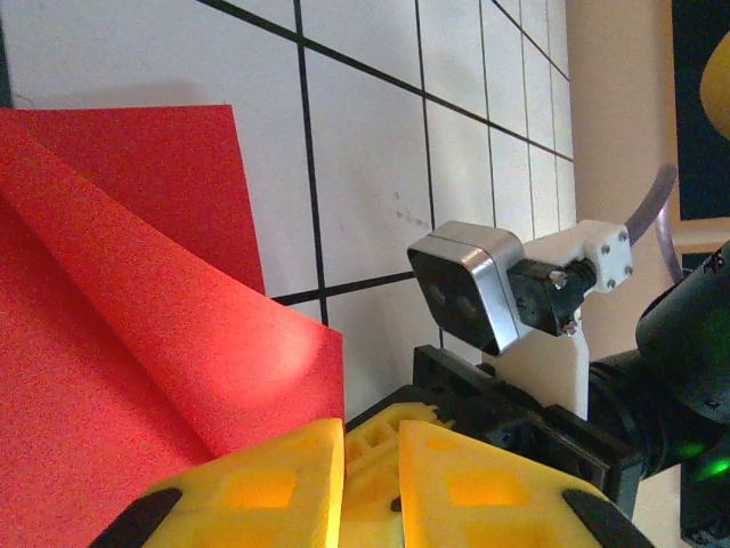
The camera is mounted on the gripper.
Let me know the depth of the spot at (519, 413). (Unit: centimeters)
16.2 centimeters
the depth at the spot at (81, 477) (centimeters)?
11.0 centimeters
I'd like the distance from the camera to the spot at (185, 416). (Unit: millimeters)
132 millimeters
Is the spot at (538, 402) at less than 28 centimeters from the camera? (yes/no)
Yes
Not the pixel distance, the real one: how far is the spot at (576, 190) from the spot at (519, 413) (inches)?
21.4 inches
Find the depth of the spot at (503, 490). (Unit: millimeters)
70 millimeters
